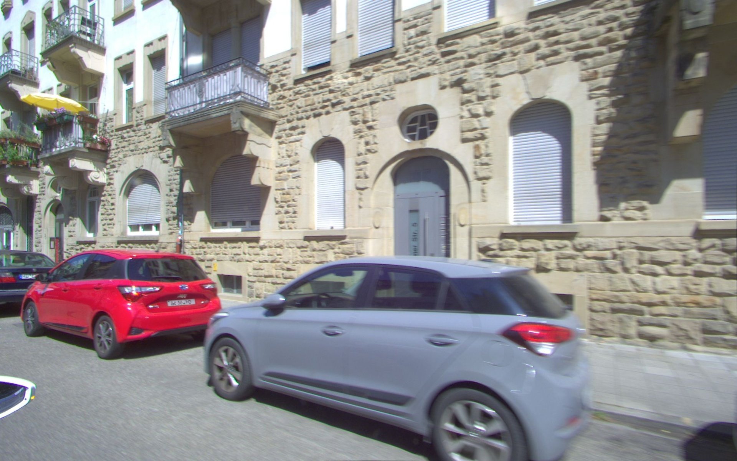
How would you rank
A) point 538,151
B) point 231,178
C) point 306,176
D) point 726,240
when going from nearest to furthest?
point 726,240 < point 538,151 < point 306,176 < point 231,178

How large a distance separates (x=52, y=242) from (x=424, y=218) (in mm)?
16641

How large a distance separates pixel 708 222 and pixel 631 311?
152 cm

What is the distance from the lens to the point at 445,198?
24.3ft

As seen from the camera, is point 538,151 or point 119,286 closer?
point 119,286

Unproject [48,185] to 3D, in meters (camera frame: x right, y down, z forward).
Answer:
(-13.53, -2.10, 15.93)

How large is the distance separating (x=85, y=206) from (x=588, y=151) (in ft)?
54.9

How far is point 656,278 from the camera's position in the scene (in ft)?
17.9

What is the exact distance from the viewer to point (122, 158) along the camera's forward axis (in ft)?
42.6

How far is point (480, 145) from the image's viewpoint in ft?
22.3

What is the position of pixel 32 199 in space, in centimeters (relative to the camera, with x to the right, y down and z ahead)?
(-1553, -168, 1742)

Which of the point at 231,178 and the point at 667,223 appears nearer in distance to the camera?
the point at 667,223

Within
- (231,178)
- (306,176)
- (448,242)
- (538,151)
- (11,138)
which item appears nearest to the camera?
(538,151)

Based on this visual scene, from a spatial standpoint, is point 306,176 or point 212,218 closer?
point 306,176

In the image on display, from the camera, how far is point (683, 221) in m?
5.35

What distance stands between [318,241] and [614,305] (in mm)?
5718

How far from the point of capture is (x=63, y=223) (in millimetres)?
15774

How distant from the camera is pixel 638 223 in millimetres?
5593

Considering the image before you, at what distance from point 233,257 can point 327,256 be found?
311 centimetres

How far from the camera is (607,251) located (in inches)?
227

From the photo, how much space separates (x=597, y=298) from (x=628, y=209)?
1359 mm

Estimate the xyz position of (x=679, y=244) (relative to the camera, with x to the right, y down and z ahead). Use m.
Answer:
(4.39, 0.10, 5.32)

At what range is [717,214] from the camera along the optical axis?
5.34 m
